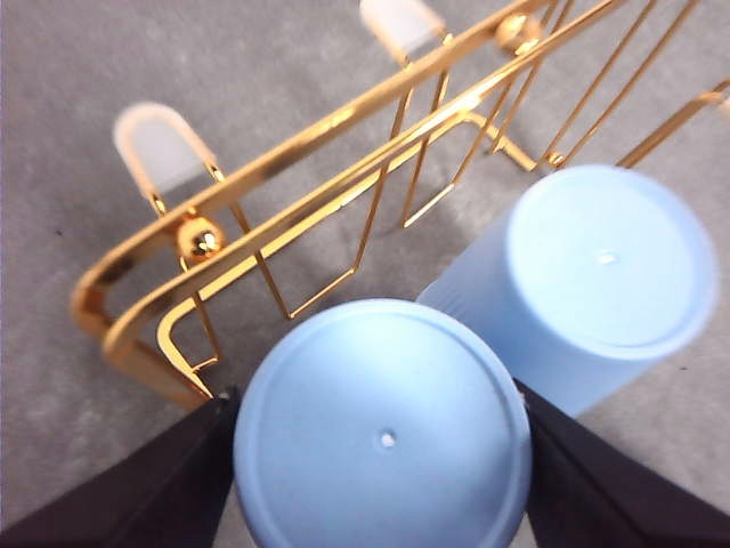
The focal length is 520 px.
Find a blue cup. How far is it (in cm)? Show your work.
Location: (589, 282)
Endpoints: (509, 210), (657, 359)
Apparent span = sqrt((657 - 509)^2 + (359 - 210)^2) = 210 px
True span: about 5.3 cm
Distance = focal length * true span / apparent span = 520 * 5.3 / 210 = 13.1 cm
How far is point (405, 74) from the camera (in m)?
0.12
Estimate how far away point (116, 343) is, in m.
0.10
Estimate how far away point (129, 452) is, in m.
0.24
